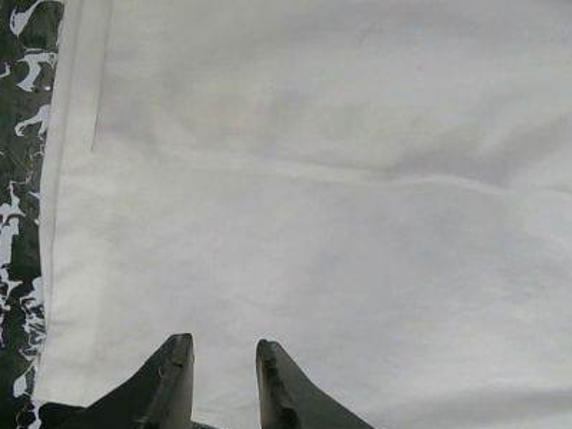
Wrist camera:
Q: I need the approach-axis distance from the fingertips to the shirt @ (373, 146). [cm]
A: 9.6 centimeters.
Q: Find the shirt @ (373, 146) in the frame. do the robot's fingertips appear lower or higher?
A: Lower.
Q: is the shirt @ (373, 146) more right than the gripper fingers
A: Yes.
